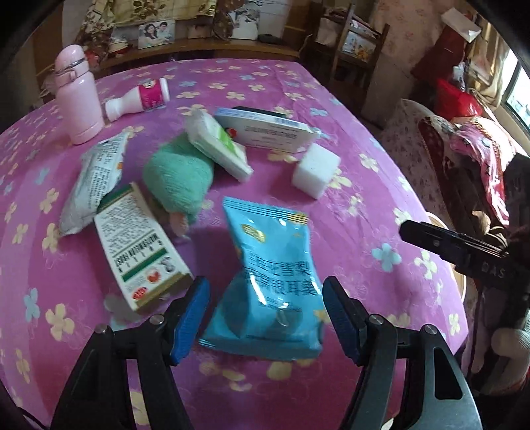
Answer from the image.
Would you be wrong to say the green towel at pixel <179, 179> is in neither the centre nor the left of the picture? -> Yes
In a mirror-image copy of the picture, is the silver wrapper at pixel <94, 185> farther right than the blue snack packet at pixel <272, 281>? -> Yes
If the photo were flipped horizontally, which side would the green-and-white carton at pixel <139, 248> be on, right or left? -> Right
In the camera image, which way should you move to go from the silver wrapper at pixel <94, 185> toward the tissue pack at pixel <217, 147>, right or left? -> Right
